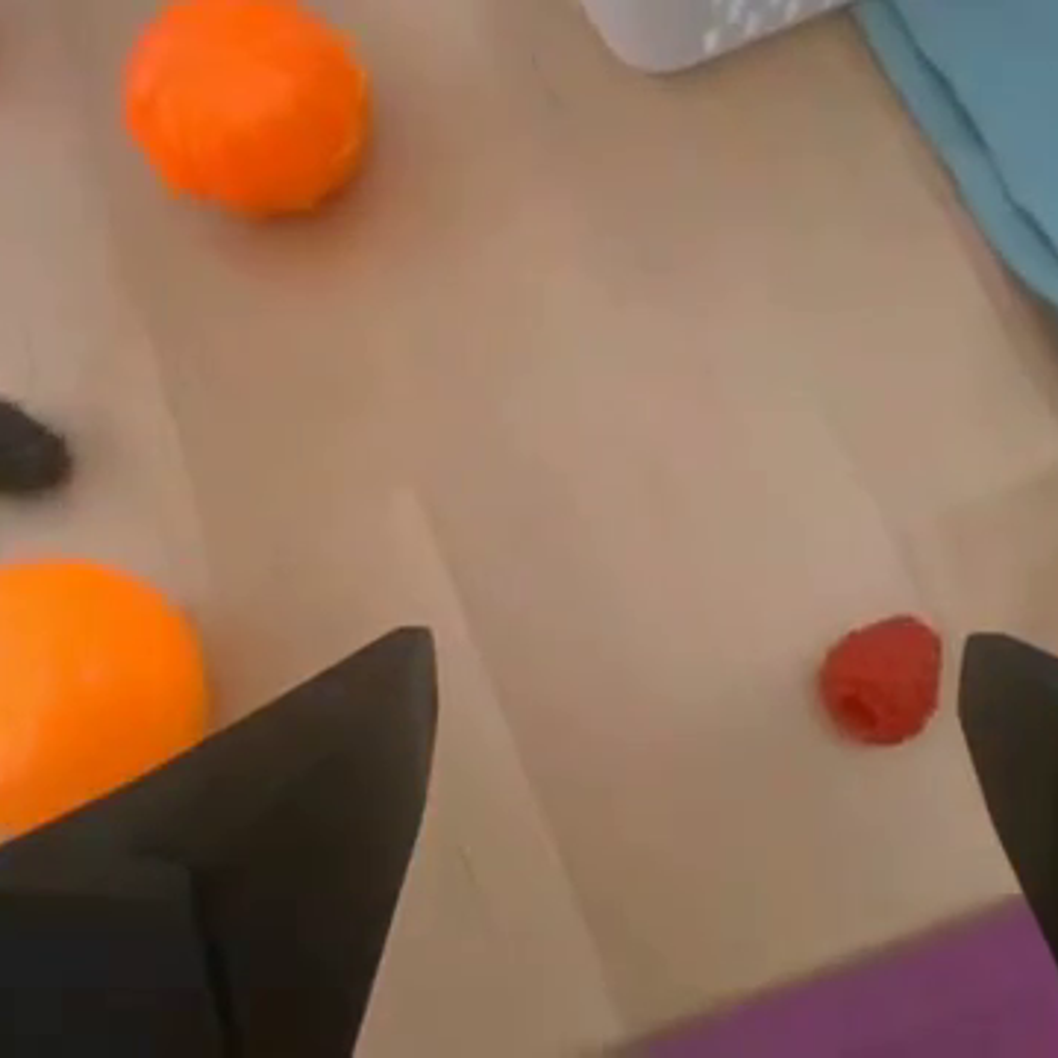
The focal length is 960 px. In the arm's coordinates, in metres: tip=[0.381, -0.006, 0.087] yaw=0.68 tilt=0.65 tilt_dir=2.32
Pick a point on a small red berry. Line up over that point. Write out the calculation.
Small red berry: pixel (886, 677)
Where the gripper would land: (701, 739)
Gap right in the image ~ 0.037 m
Gap up in the image ~ 0.010 m
Image right, in the arm's axes = (cos(yaw), sin(yaw)) = (cos(0.68), sin(0.68)) = (0.778, 0.629)
Image up, in the arm's axes = (-sin(yaw), cos(yaw)) = (-0.629, 0.778)
Move = gap right * image right + gap up * image up = 0.037 * (0.778, 0.629) + 0.010 * (-0.629, 0.778) = (0.022, 0.031) m
Target = tip + move = (0.381, -0.006) + (0.022, 0.031) = (0.403, 0.025) m
Distance to move = sqrt(0.022**2 + 0.031**2) = 0.038 m
Lined up before the move (within 0.02 m)? 0.038 >= 0.02, so no
